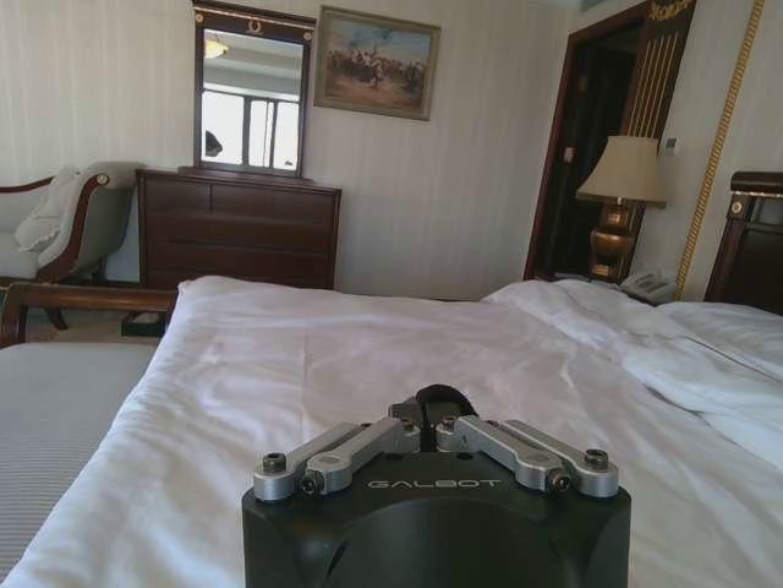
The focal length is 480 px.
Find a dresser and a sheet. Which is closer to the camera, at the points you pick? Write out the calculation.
Dresser: at (208, 223), depth ≈ 284.3 cm
Sheet: at (259, 366), depth ≈ 95.3 cm
Compare the depths: 95.3 < 284.3
Closer: sheet
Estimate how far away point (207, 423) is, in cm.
76.6
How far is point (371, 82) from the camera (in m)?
3.244
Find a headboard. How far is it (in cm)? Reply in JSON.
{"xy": [749, 262], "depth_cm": 194.6}
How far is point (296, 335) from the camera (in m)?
1.134
